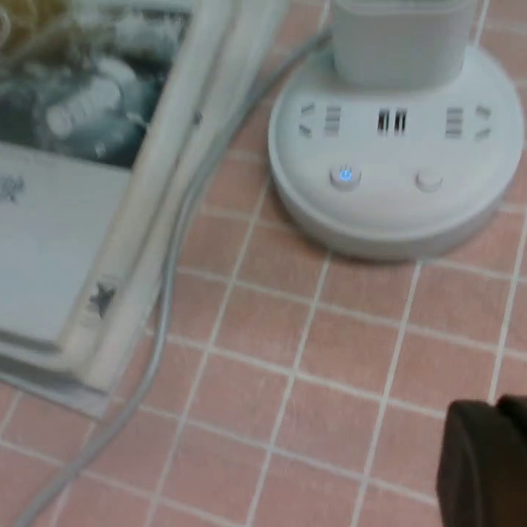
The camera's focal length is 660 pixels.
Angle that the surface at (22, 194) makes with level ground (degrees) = 2°
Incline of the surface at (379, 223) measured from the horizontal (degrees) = 17°
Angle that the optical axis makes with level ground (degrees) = 68°
